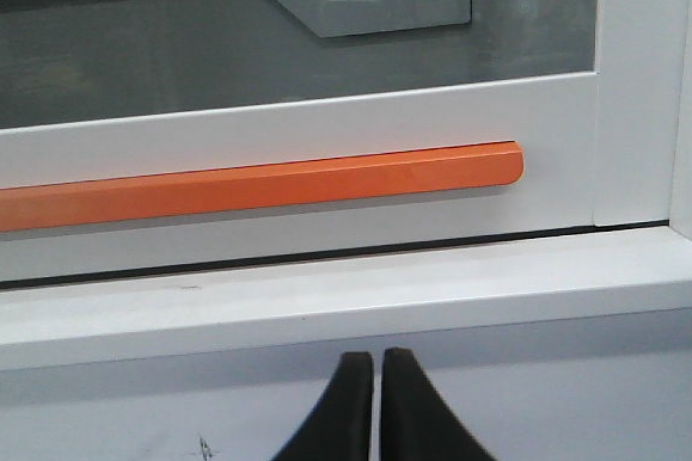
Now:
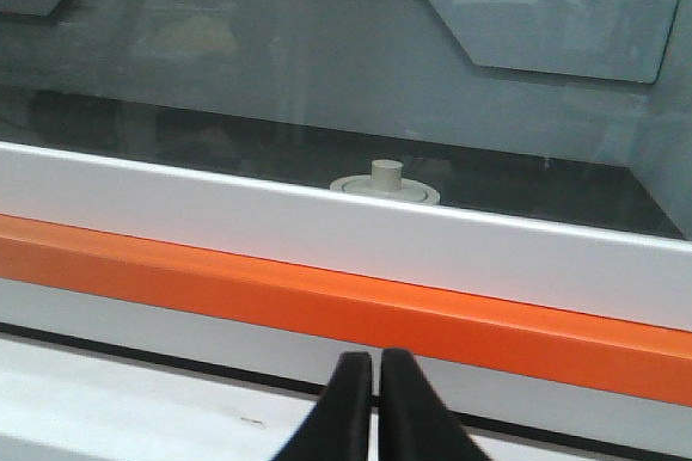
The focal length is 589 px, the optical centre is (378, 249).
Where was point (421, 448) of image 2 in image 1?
on the gripper
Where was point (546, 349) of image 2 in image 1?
[374, 175]
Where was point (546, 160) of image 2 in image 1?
hidden
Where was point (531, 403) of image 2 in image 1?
[381, 225]
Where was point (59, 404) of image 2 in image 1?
[39, 314]
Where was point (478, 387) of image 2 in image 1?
[344, 224]
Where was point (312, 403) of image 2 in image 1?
[232, 271]
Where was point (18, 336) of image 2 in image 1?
out of view
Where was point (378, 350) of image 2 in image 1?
[266, 210]
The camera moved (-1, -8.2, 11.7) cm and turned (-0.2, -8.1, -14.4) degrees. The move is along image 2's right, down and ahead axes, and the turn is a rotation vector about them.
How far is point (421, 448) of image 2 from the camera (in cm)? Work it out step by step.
Match in image 1: it moves with the camera, so can't triangulate
Depth ≈ 8.0 cm
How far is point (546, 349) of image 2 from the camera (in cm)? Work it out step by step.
Match in image 1: (374, 175)
Lens distortion: small
With the camera's turn undone = (374, 175) rotated by (0.2, 8.1, 14.4) degrees = (476, 184)
Shift in y = 184 - 349 = -165 px
Pixels from centre = 184 - 249 = -65 px
Depth = (focal length * move down - pixels from centre * move ahead) / shift = (589 * (-8.2) - (-65) * 11.7) / (-165) = (-4829.8 - (-760.5)) / (-165) = -4069.3 / (-165) = 24.7 cm
